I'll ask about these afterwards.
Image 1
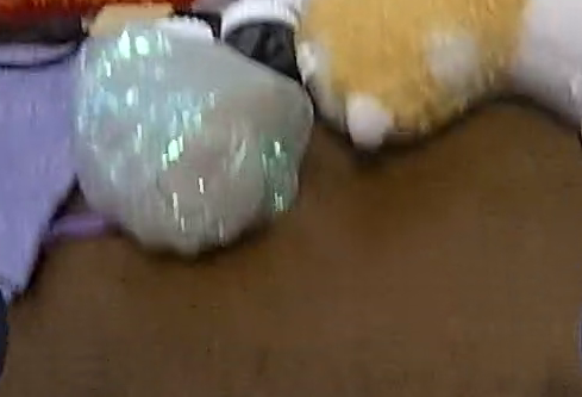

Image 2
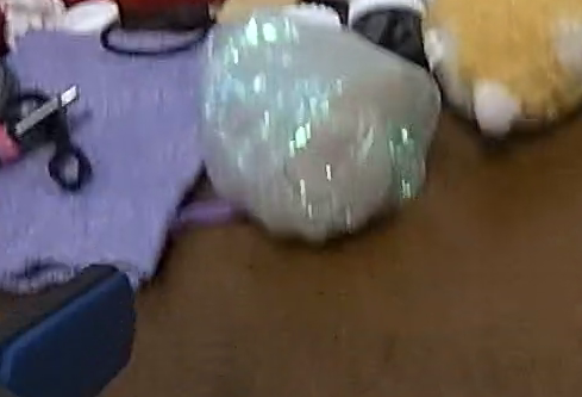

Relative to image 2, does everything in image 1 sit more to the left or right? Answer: left
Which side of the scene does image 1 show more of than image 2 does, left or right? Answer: right
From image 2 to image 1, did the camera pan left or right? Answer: right
